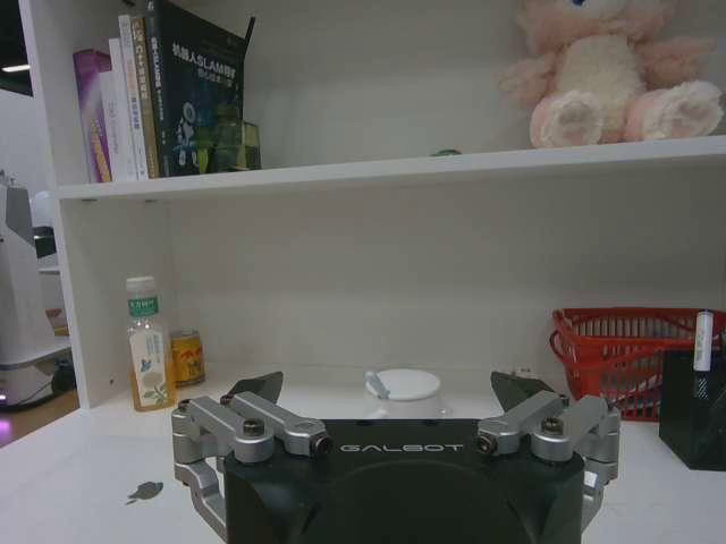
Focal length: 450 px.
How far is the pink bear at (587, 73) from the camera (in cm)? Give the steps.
Physical span ≈ 23.1 cm
Edge pixels: (506, 73), (699, 73)
Span in pixels = 699 - 506 = 193 px
Distance = focal length × physical span / span in pixels = 450 × 23.1 / 193 = 53.9 cm
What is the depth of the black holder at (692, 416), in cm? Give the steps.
Physical span ≈ 12.8 cm
Edge pixels: (692, 353), (692, 468)
Span in pixels = 468 - 353 = 115 px
Distance = focal length × physical span / span in pixels = 450 × 12.8 / 115 = 50.1 cm
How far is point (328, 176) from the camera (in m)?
0.55
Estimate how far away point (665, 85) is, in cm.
56.0
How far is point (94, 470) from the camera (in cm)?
49.5
